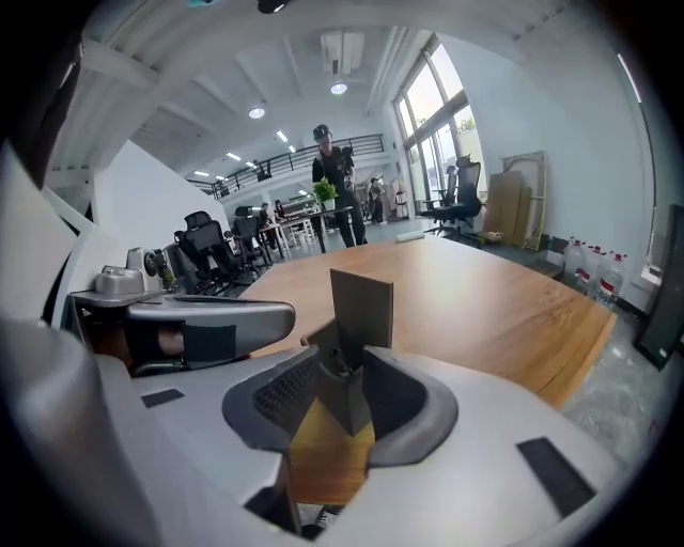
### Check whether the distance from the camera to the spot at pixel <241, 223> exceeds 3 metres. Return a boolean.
false

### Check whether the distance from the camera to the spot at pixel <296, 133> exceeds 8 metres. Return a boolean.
false

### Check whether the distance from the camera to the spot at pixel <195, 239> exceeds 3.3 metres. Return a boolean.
false

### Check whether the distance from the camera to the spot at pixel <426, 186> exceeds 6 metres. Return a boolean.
false

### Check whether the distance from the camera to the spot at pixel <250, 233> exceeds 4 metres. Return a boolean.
false

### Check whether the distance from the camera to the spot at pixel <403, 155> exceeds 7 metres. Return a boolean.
false

